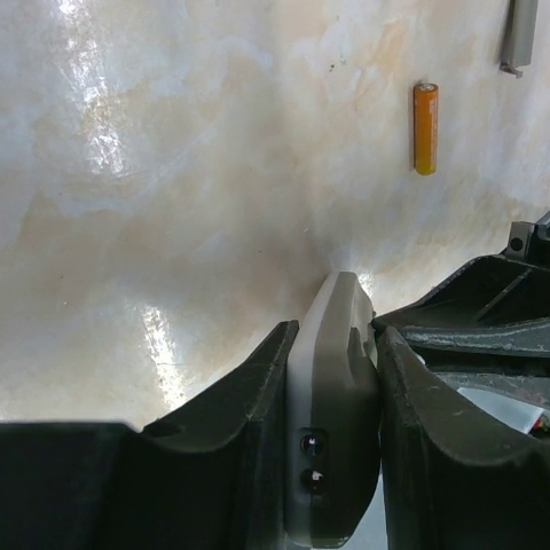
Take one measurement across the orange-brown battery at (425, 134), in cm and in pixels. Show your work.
Physical size: about 4.4 cm
Endpoints: (425, 83), (425, 174)
Size in the image = 174 - 83 = 91 px
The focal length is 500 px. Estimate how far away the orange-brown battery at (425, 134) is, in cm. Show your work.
Depth = focal length * physical size / size in the image = 500 * 4.4 / 91 = 24.2 cm
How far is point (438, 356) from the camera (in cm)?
17.7
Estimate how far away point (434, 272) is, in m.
0.32
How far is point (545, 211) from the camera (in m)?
0.46
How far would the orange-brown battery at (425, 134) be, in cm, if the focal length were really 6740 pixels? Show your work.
Depth = focal length * physical size / size in the image = 6740 * 4.4 / 91 = 325.9 cm
